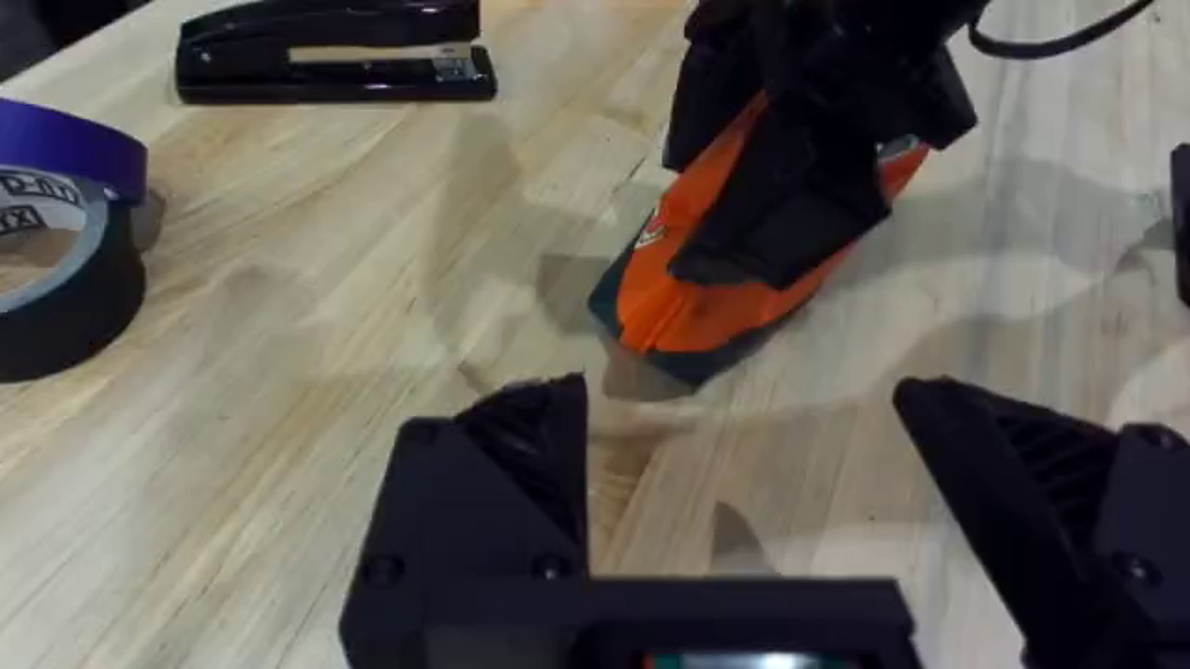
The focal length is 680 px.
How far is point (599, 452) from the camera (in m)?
0.330
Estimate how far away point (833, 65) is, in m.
0.210
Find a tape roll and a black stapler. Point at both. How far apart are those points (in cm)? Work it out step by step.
Tape roll: pixel (71, 160), depth: about 27.5 cm
Black stapler: pixel (270, 49), depth: about 38.2 cm
Offset across the image: about 9.6 cm
Depth offset = 38.2 - 27.5 = 10.7 cm
Total distance = sqrt(offset across the image^2 + depth offset^2) = sqrt(9.6^2 + 10.7^2) = 14.4 cm
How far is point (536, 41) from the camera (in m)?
0.485
